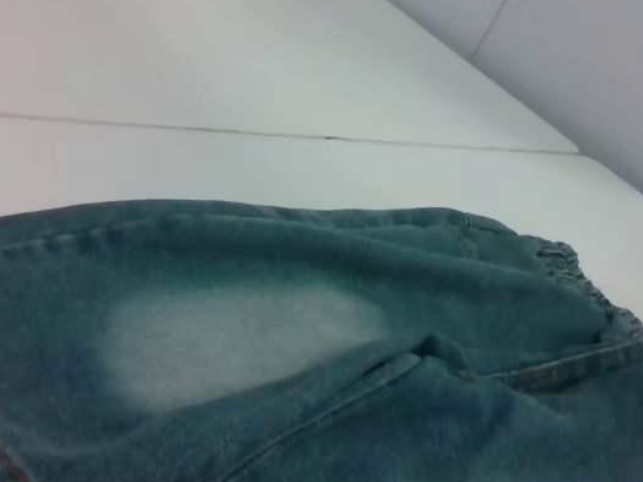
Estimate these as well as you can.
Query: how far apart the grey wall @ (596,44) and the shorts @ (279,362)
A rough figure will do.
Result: roughly 0.81 metres
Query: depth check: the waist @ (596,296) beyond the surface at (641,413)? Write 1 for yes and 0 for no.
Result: 1
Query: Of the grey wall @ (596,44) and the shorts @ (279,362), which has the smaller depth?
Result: the shorts
